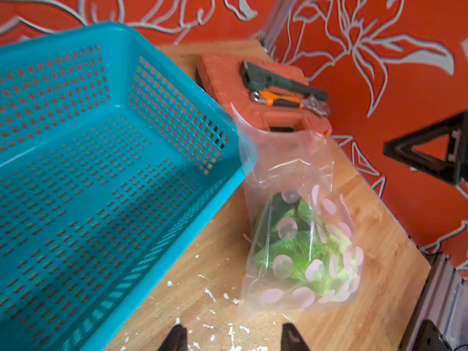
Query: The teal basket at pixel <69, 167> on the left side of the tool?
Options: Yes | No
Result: Yes
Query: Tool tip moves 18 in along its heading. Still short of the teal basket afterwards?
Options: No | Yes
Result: No
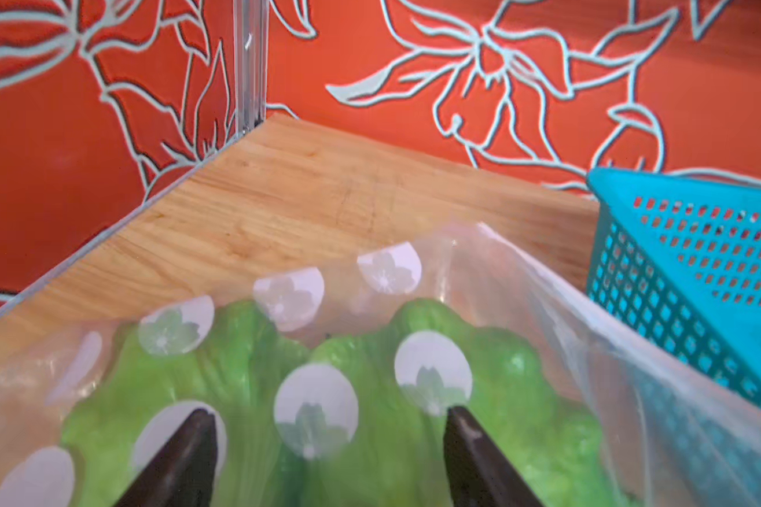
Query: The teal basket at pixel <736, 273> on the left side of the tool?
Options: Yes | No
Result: No
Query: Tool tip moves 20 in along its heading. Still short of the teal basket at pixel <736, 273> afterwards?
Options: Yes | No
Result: No
